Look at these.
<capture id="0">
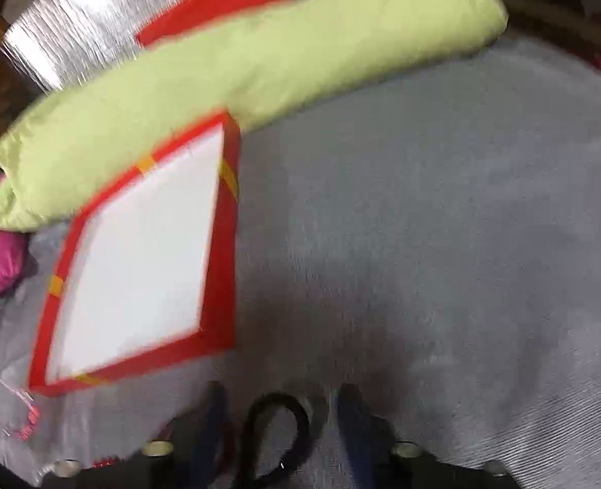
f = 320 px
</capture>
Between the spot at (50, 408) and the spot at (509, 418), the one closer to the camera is the spot at (509, 418).
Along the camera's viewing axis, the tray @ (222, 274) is nineteen centimetres out.
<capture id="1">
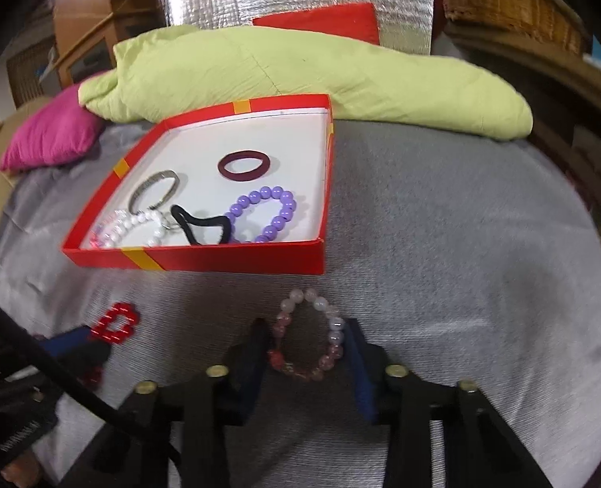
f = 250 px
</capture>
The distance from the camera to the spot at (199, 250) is fourteen centimetres.
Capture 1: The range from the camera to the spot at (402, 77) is twenty-five centimetres.
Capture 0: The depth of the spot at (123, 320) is twenty-three centimetres.
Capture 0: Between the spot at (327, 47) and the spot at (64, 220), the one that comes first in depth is the spot at (327, 47).
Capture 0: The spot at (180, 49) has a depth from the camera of thirty-one centimetres.
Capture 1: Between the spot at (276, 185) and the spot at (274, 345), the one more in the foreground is the spot at (274, 345).
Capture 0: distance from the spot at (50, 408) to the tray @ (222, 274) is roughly twenty-six centimetres
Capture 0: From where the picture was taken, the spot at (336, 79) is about twenty-nine centimetres away.
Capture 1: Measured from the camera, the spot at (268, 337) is eleven centimetres away.
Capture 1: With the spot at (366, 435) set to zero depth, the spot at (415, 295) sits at five centimetres.
